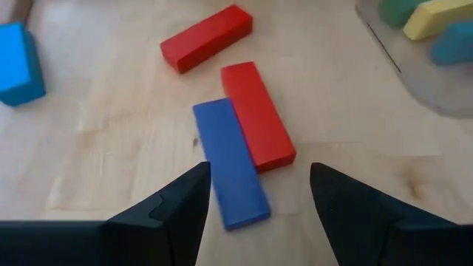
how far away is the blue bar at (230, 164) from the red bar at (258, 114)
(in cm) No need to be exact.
4 cm
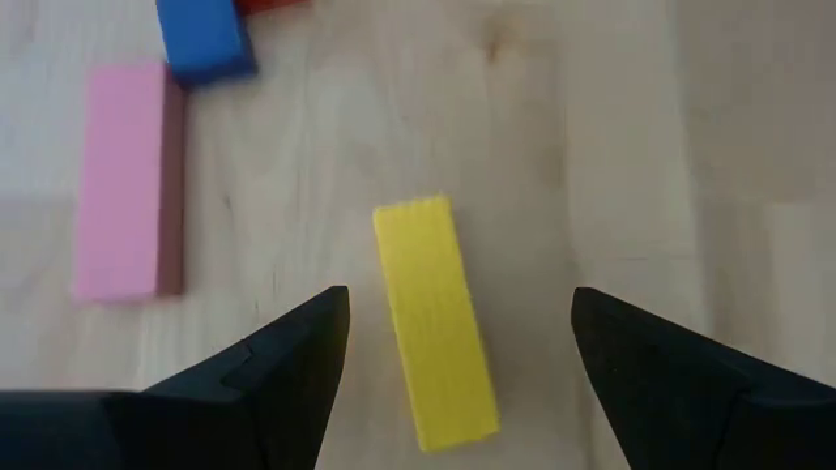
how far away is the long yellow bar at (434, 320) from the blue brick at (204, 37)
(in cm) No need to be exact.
12 cm
